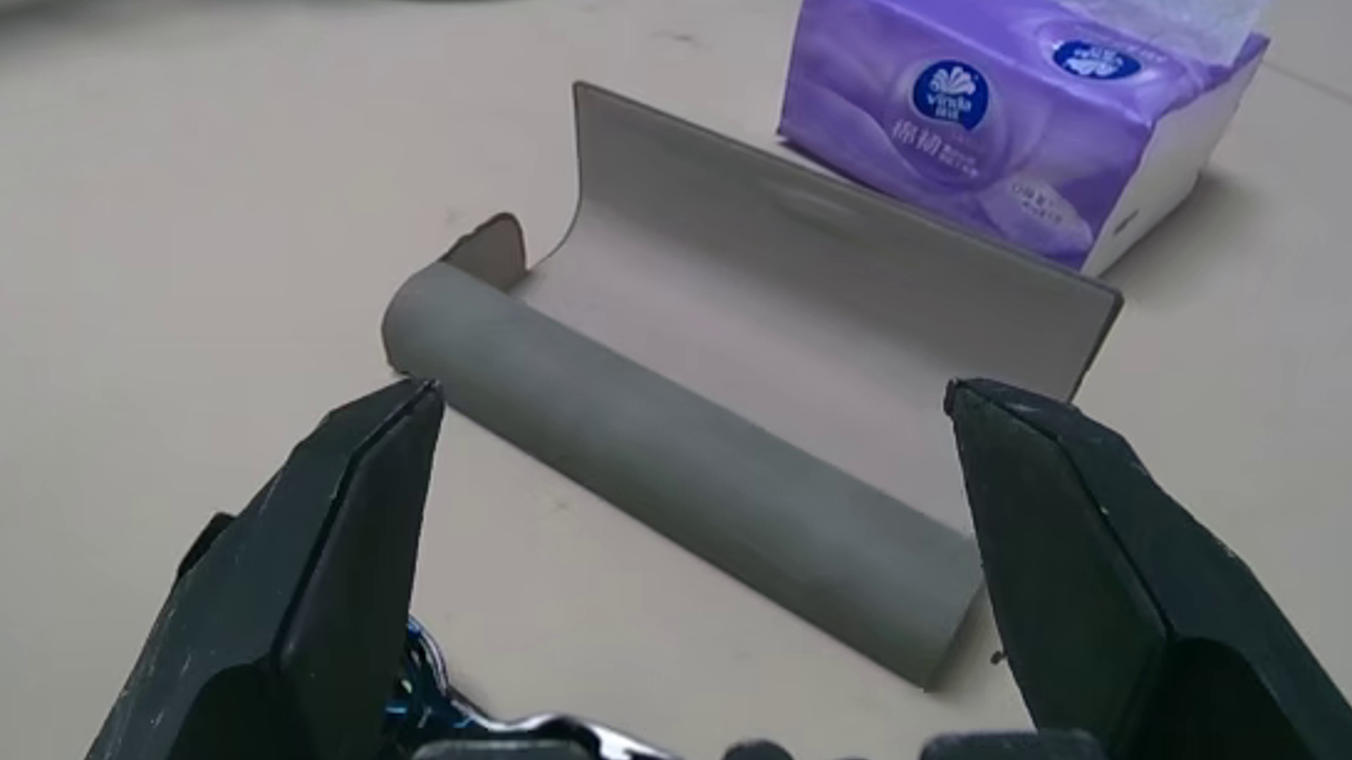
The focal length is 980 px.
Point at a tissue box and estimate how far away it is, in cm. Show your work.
Pixel: (962, 95)
Edges: (792, 55), (1204, 162)
Apparent size = √((1204 - 792)² + (162 - 55)²) = 426 px
Physical size ≈ 13.6 cm
Distance = focal length · physical size / apparent size = 980 · 13.6 / 426 = 31.3 cm
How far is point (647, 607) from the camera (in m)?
0.207
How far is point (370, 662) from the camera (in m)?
0.096
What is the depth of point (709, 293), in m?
0.286
